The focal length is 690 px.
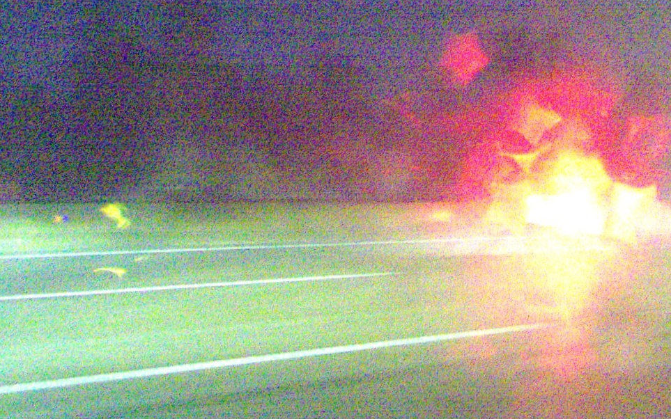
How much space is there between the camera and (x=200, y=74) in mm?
15335

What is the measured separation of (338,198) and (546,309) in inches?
325

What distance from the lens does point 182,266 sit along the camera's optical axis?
10567 millimetres

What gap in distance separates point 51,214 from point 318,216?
4881 millimetres

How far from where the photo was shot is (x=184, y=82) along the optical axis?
49.9 ft

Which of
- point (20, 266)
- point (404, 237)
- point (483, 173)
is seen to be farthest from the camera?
point (404, 237)

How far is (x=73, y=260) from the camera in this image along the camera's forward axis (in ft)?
36.1

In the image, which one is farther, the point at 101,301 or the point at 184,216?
the point at 184,216

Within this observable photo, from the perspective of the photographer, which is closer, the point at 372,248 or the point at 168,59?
the point at 372,248

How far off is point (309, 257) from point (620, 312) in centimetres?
536

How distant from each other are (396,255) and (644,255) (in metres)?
4.44

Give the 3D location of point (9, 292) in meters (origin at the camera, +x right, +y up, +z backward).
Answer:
(-3.57, -0.87, -8.51)

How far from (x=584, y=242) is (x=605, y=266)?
2.86m

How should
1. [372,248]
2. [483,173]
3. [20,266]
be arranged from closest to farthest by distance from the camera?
[20,266], [372,248], [483,173]

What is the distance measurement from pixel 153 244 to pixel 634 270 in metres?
8.34

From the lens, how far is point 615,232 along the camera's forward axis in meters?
13.3

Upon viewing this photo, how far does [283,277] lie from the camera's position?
9.48m

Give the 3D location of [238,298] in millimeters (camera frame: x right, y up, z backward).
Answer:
(-1037, -955, -8044)

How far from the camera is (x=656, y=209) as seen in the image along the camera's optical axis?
1370 centimetres

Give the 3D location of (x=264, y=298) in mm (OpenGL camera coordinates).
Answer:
(-764, -963, -8043)

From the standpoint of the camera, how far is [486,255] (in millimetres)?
11788

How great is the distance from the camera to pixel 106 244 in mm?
13172

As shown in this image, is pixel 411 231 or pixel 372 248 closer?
pixel 372 248
